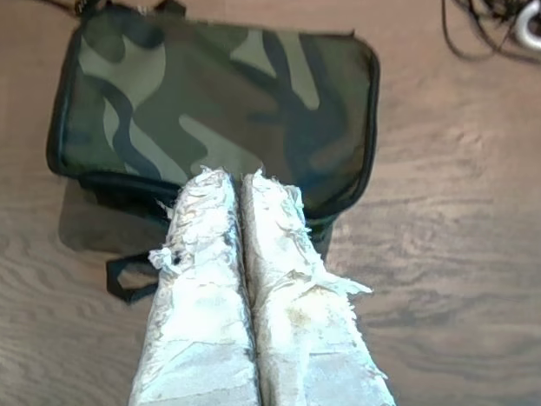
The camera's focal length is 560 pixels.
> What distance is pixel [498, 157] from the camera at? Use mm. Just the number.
746
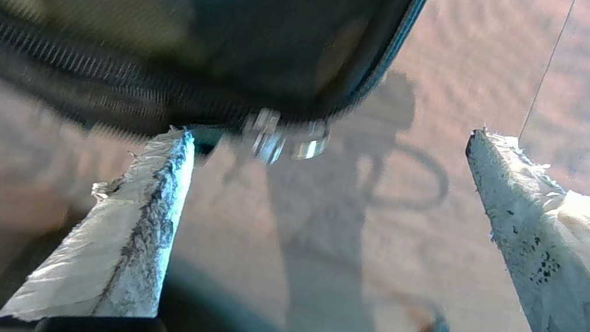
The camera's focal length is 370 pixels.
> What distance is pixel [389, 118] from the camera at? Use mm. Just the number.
265
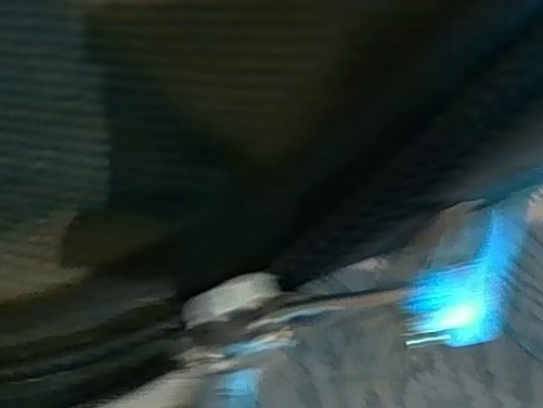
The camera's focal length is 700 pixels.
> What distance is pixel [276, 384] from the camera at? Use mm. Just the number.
235
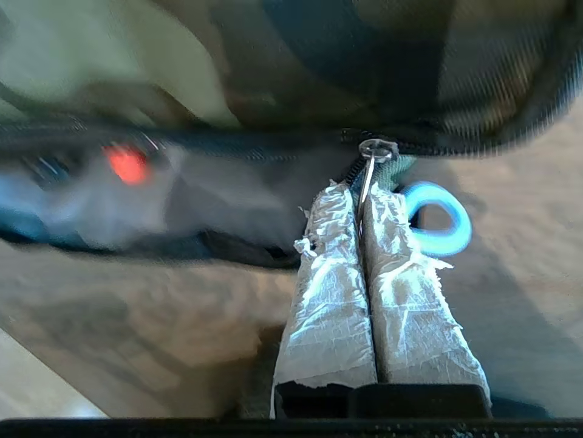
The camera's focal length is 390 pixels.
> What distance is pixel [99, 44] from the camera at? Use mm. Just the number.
269
